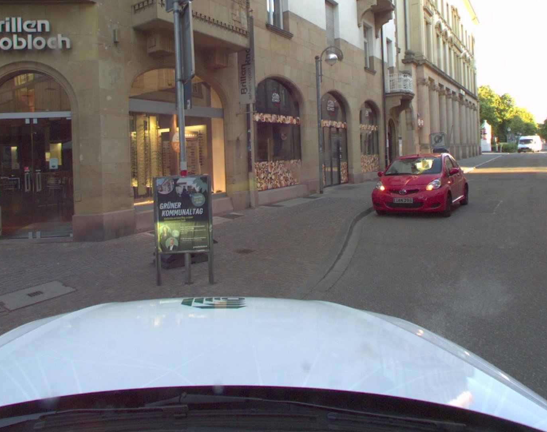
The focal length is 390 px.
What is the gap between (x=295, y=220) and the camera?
8526 millimetres

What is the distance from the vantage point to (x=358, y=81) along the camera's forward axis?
17.0 m

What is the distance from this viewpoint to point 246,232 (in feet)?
24.3

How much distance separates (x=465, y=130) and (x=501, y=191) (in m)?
32.1

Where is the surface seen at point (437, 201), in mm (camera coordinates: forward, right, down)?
(9203, 3463, -377)

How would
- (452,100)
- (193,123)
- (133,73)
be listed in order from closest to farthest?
(133,73)
(193,123)
(452,100)

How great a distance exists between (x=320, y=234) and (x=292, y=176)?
5927 mm

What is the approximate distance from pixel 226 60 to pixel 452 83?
107ft

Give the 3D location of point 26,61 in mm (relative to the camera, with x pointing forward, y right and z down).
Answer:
(5862, -4302, -2617)

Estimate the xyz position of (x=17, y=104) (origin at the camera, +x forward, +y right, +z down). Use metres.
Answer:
(9.88, -7.42, -3.11)

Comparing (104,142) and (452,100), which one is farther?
(452,100)

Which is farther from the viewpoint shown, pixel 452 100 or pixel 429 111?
pixel 452 100

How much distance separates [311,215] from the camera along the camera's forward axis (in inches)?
361

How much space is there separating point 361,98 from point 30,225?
14184 millimetres

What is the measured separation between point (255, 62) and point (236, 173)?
3.19m

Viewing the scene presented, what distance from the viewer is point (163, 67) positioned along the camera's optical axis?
7.57 meters

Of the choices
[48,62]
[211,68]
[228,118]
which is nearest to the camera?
[48,62]

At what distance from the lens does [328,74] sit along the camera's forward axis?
566 inches

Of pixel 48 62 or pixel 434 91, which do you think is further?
pixel 434 91

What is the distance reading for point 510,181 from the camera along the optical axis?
58.5 feet

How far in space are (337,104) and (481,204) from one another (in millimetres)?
7390

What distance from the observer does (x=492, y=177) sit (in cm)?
2041

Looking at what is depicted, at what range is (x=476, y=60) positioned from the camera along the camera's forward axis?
1979 inches
